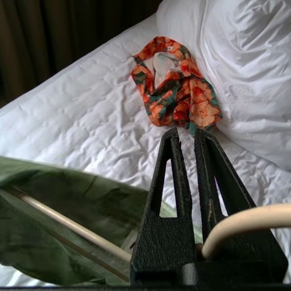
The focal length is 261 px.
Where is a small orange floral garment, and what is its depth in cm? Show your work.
Pixel: (178, 95)
Endpoints: (142, 99), (201, 74)
Apparent span = √((201 − 142)² + (99 − 74)²) = 64 px
Real span ≈ 22.2 cm
Distance from the camera = focal length × real span ÷ apparent span = 261 × 22.2 ÷ 64 = 90.5 cm
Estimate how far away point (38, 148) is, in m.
0.742
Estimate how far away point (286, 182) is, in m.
0.848
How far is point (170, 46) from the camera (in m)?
0.970
